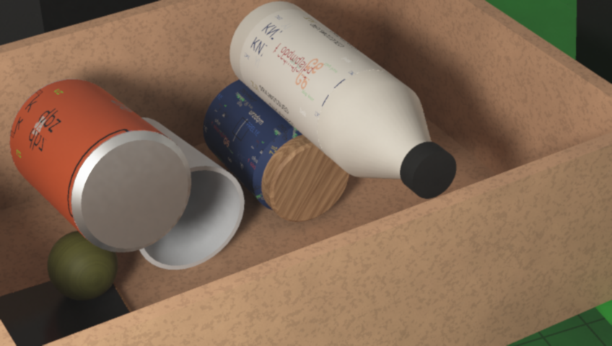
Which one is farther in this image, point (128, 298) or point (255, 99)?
point (255, 99)

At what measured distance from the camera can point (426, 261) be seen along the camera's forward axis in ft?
2.47

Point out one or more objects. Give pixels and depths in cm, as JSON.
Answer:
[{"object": "jar", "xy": [271, 156], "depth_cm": 90.0}, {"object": "can", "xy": [100, 165], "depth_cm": 77.1}]

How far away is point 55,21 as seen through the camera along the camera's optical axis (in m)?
2.47

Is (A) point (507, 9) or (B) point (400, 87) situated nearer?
(B) point (400, 87)

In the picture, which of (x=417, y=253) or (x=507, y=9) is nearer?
(x=417, y=253)

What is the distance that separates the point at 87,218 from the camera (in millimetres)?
778

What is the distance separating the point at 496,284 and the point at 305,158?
0.17m

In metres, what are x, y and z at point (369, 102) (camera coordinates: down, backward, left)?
(-0.041, -0.808, -0.037)

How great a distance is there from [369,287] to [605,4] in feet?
1.05

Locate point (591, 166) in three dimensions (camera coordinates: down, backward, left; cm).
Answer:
(-0.4, -78.5, -16.1)

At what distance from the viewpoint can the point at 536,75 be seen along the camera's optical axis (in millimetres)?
887

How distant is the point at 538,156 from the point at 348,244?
24.2cm

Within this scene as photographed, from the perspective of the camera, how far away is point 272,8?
91.0 cm

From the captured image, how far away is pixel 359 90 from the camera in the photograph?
81.4 centimetres

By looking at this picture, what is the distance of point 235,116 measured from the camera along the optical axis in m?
0.93

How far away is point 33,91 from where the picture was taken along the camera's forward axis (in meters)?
0.92

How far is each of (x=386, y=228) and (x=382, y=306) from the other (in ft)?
0.17
